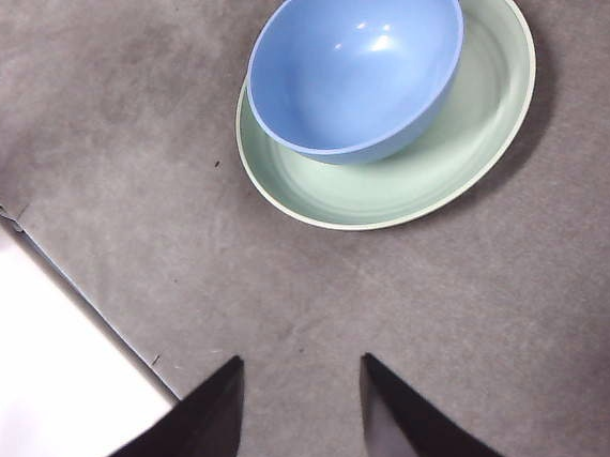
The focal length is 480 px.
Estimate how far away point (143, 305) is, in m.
0.374
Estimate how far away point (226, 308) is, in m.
0.346
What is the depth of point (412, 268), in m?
0.302
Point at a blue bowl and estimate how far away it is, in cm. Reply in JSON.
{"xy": [351, 75], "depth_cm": 35.1}
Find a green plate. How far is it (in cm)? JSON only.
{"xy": [396, 189], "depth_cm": 31.7}
